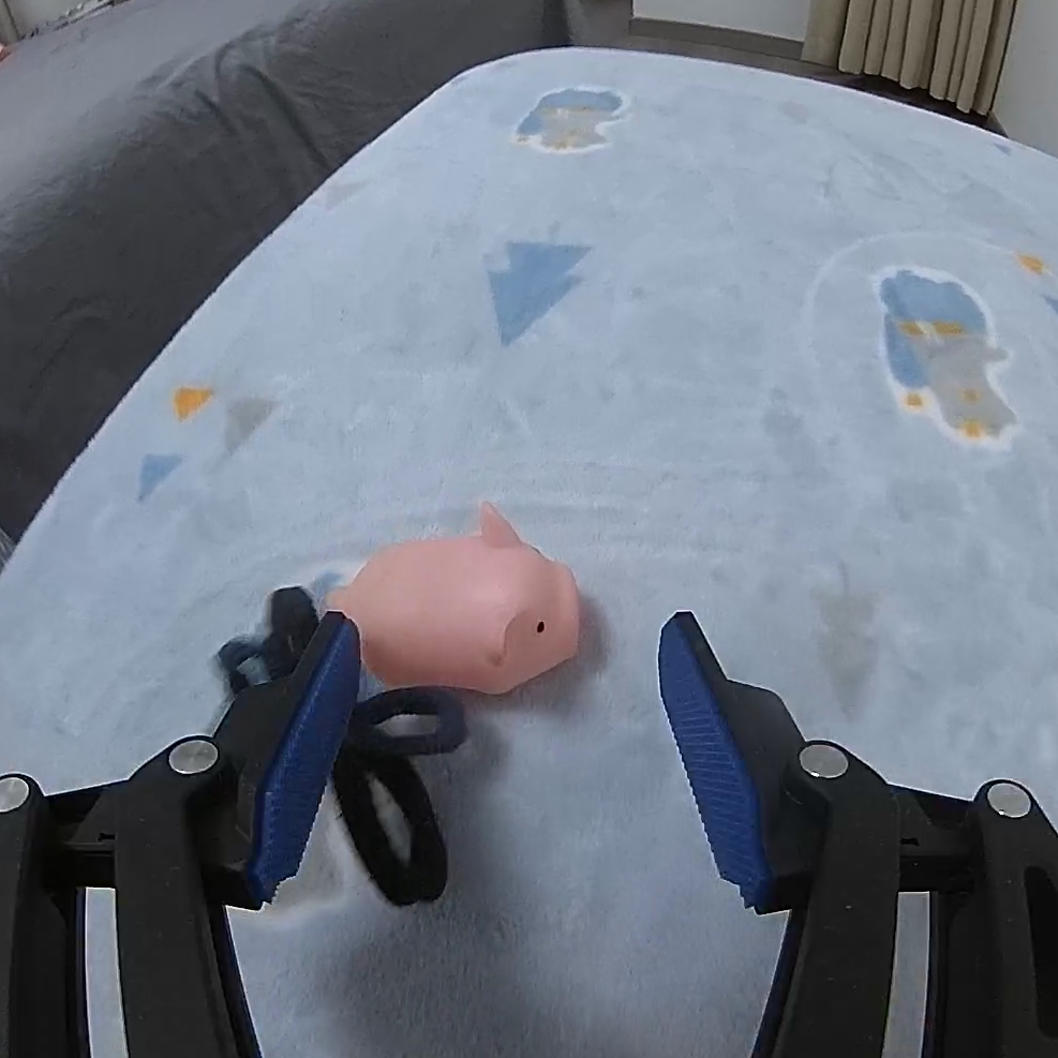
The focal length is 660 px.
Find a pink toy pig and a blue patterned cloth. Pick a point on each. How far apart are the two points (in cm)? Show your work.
Pink toy pig: pixel (448, 611), depth ≈ 12.4 cm
Blue patterned cloth: pixel (984, 466), depth ≈ 15.8 cm
Offset across the image ≈ 15.4 cm
Depth offset = 15.8 - 12.4 = 3.4 cm
Straight-line distance = sqrt(offset across the image^2 + depth offset^2) = sqrt(15.4^2 + 3.4^2) = 15.8 cm
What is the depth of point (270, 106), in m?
0.51
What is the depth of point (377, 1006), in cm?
9.8
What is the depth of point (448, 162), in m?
0.28
